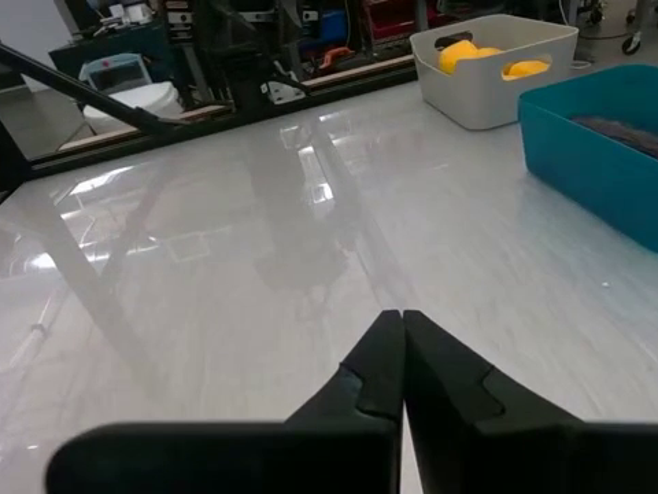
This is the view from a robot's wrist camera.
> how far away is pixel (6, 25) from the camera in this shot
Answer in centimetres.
About 393.2 cm.
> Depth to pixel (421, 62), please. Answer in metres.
Approximately 0.568 m.
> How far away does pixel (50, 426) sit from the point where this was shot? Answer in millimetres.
277 mm.
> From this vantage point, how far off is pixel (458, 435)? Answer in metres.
The camera is 0.062 m from pixel (458, 435).
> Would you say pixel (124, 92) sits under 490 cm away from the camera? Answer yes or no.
Yes.
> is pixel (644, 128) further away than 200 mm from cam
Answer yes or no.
Yes.
